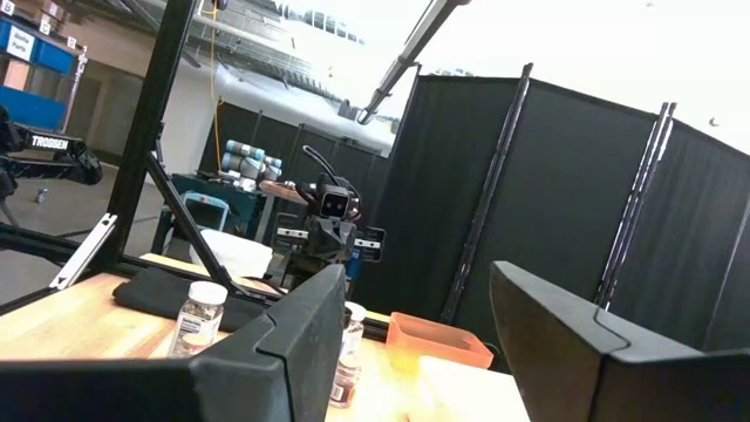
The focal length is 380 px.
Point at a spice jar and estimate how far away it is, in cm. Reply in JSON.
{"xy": [202, 311], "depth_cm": 46.0}
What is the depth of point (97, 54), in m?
3.932
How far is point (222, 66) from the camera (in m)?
4.190
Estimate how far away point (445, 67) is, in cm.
357.7
